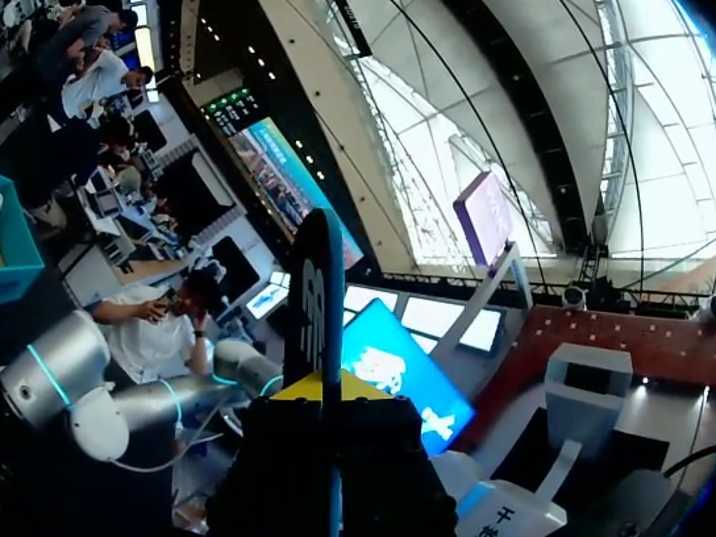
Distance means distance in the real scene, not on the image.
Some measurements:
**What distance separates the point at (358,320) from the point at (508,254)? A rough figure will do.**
6 ft

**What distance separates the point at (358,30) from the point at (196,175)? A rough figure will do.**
15 ft

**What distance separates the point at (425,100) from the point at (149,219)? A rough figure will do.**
16 ft

